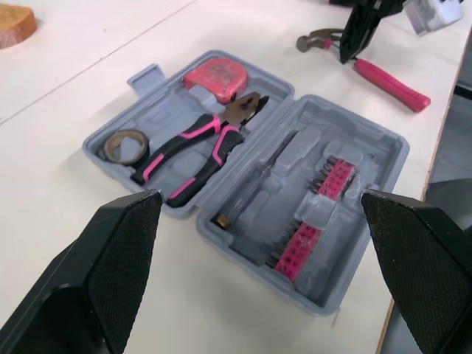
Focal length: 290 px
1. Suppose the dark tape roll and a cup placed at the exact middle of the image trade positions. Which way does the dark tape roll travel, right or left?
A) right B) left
A)
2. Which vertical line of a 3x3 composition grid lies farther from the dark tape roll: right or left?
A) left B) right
B)
